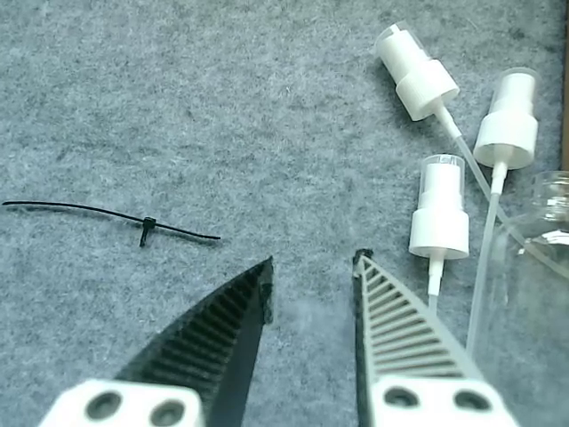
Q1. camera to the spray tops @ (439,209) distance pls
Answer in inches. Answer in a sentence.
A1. The spray tops @ (439,209) has a depth from the camera of 6.3 inches.

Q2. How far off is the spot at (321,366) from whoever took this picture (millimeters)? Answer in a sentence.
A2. The spot at (321,366) is at a depth of 168 millimeters.

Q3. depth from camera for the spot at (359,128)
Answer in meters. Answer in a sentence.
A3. Along the camera's viewing axis, the spot at (359,128) is 0.192 meters out.

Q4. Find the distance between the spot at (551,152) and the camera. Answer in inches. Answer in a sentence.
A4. From where the picture was taken, the spot at (551,152) is about 7.1 inches away.

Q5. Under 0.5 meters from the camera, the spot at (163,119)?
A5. Yes.

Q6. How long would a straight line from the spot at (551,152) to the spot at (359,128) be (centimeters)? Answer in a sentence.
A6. The straight-line distance between the spot at (551,152) and the spot at (359,128) is 8.6 centimeters.

